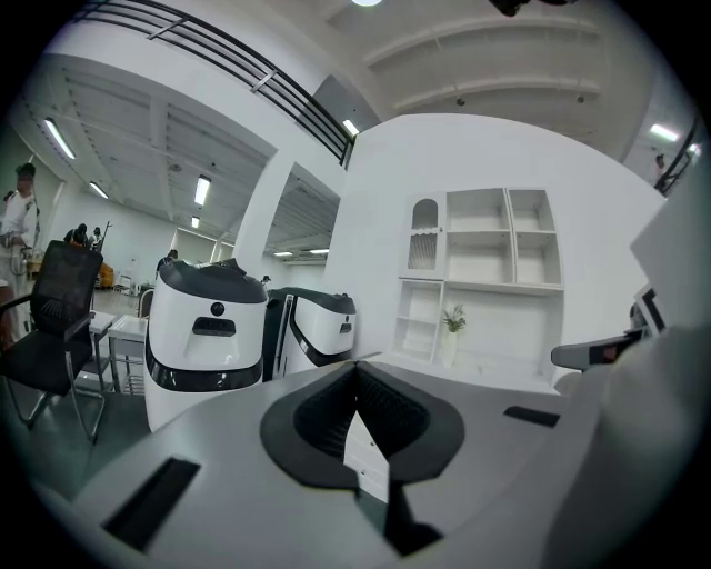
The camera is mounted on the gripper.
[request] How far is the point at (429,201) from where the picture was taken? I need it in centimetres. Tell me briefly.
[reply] Looking through the camera, the point at (429,201) is about 108.0 centimetres away.
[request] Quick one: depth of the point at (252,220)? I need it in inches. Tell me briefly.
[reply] Along the camera's viewing axis, the point at (252,220) is 50.6 inches out.
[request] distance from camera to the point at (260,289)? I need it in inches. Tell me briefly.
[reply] The point at (260,289) sits 29.3 inches from the camera.
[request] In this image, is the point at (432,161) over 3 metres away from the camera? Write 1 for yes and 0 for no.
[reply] 0
